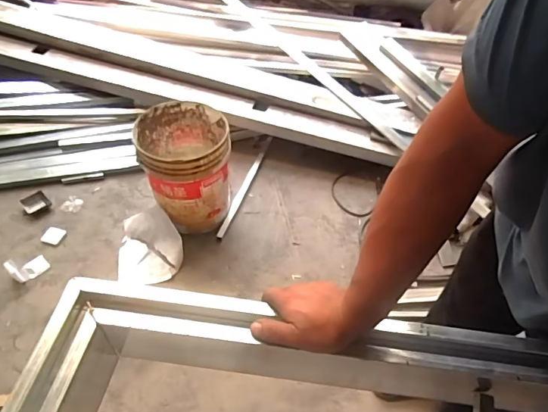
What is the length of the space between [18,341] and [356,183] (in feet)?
4.45

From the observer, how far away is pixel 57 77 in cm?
206.9

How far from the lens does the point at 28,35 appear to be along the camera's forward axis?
6.959 ft

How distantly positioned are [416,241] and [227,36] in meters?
2.14

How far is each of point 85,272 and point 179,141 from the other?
60.2 centimetres

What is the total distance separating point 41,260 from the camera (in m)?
1.53

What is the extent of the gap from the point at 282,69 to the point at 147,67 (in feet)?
2.24

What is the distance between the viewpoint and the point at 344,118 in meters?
1.85

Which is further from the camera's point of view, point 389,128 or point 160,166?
point 389,128

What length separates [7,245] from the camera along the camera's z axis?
5.315 ft

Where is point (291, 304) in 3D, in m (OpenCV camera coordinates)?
(0.021, 0.116, 0.489)

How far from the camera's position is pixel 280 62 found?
226.4 centimetres

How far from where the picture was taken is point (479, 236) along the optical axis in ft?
2.17

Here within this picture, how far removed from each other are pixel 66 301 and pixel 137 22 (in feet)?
7.04

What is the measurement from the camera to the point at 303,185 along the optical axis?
1802mm

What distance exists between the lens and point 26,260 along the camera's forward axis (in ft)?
5.15

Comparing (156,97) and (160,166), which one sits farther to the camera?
(156,97)

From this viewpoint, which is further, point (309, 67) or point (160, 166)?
point (309, 67)

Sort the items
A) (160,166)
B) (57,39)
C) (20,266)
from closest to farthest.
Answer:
(160,166)
(20,266)
(57,39)

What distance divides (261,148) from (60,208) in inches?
34.11

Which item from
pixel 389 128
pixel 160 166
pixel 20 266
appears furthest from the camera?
pixel 389 128

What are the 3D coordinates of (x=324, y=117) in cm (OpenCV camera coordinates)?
(22.0, -38.0, 186.3)

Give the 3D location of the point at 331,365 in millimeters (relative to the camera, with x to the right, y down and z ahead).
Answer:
(78, 214, 551)
